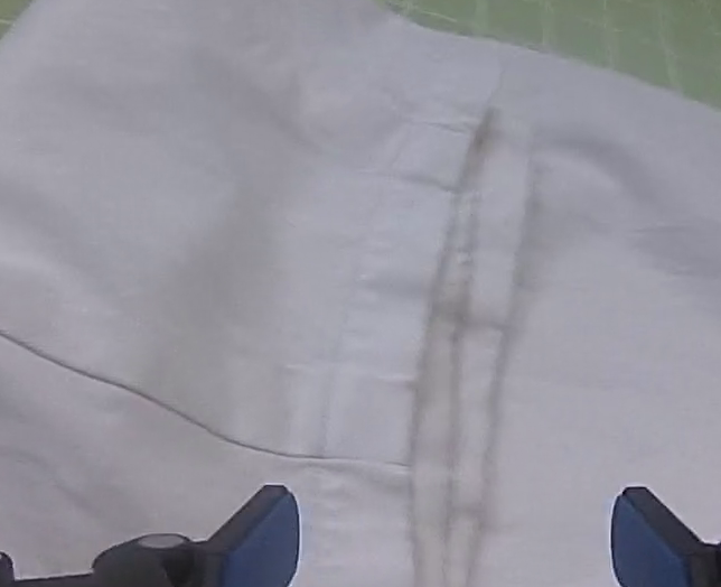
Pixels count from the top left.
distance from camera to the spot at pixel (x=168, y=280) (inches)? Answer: 8.9 in or so.
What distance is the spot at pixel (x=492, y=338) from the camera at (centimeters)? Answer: Around 27.5 cm.
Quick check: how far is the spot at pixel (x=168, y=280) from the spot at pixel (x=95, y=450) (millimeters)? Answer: That's roughly 52 mm.
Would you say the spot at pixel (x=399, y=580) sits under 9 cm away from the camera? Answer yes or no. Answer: No.
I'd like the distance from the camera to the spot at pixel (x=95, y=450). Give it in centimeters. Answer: Roughly 19.6 cm.
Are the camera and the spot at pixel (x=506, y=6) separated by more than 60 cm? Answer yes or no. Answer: No.
